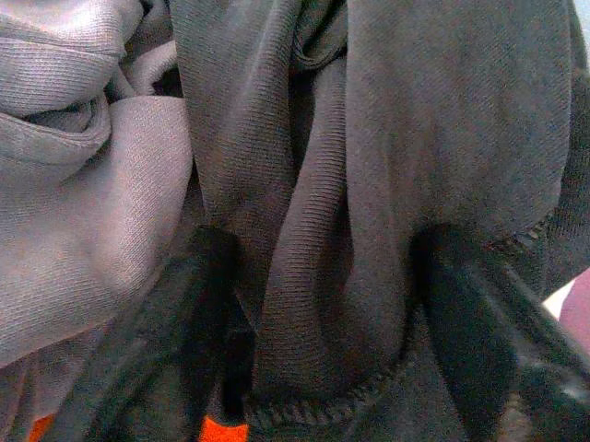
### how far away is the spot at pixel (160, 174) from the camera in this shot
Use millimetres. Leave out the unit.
99

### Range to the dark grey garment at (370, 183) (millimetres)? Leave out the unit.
77

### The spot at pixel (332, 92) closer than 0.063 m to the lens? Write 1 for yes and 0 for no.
0

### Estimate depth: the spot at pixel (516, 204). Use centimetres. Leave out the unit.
9.7

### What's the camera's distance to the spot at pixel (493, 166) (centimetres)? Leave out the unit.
9.5

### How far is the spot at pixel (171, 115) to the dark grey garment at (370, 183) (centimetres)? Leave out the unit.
6.1

